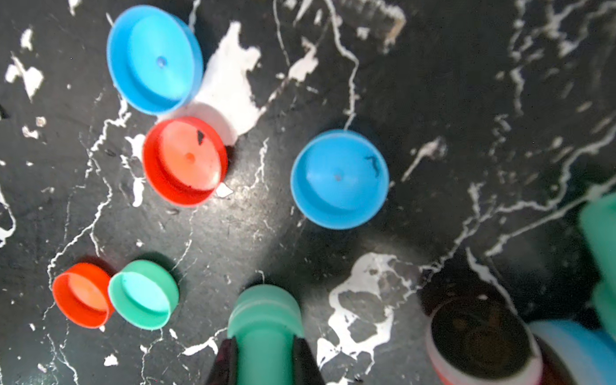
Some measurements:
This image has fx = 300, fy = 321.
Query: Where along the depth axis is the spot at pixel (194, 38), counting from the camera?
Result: Somewhere near 78 mm.
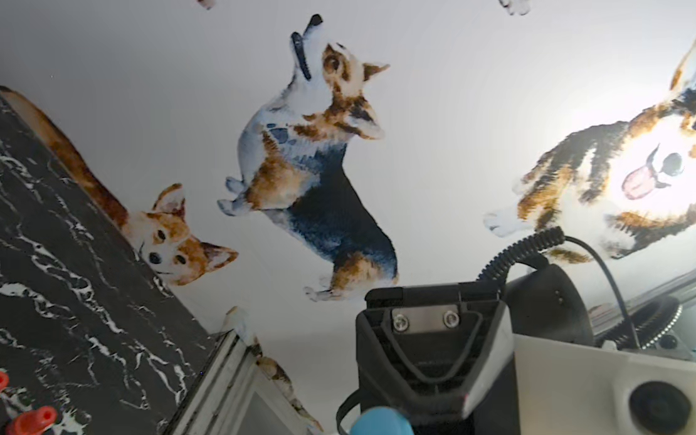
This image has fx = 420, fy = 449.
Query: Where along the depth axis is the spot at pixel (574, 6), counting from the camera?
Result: Somewhere near 523 mm.
